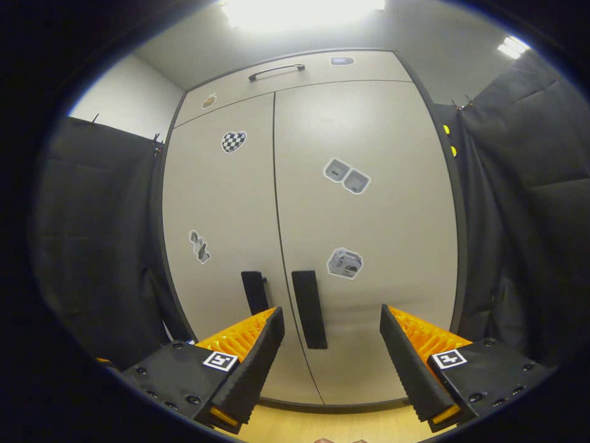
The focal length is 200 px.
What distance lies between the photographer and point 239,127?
0.275 metres

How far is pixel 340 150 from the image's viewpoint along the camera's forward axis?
0.239 m

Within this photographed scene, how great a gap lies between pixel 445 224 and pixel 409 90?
0.800 feet

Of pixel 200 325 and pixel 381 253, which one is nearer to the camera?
pixel 381 253

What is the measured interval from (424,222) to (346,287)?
0.455 feet

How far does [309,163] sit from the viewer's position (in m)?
0.249

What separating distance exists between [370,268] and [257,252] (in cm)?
15.0

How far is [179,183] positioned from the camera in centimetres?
30.4

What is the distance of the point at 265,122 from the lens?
26.5 centimetres

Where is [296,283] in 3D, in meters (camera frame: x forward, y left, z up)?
(0.224, 0.000, -0.082)

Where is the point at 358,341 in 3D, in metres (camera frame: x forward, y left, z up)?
(0.233, -0.083, -0.198)

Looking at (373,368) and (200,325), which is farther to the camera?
(200,325)

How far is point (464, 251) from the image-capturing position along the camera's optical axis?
194 mm

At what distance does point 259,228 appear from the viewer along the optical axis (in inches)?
10.43

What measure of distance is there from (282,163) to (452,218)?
24.1 cm

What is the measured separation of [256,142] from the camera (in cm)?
26.7

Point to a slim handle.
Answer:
(275, 70)

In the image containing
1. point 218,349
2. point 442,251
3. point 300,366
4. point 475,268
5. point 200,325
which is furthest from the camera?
point 475,268
